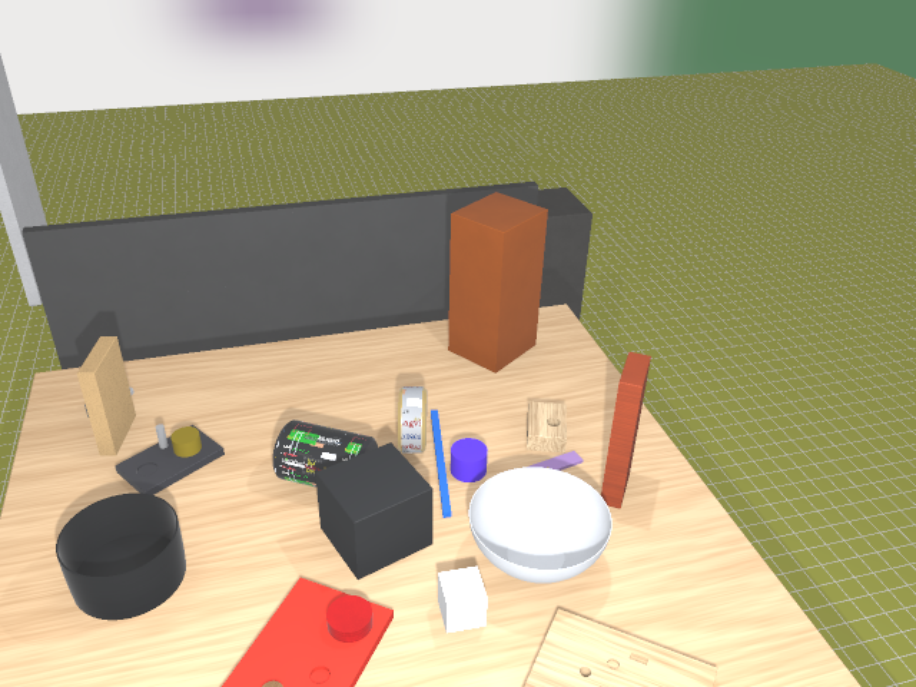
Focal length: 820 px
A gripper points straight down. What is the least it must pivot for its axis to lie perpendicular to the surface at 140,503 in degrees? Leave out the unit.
90
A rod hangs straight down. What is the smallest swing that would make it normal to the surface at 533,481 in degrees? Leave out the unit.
69
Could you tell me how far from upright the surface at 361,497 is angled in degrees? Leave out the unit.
90
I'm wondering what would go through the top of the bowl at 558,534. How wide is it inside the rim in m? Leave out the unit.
0.152
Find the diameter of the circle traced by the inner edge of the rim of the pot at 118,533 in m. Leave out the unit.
0.116
